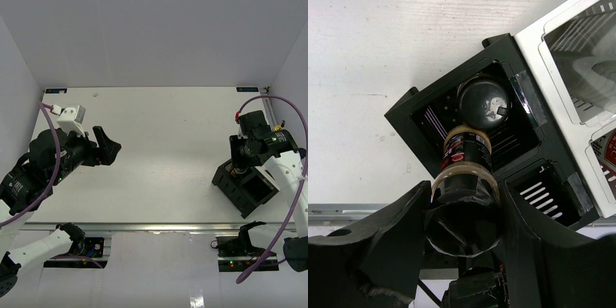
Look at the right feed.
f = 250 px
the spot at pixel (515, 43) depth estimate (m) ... 0.174
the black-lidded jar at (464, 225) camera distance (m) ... 0.118
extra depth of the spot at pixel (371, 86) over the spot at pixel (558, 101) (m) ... 0.117
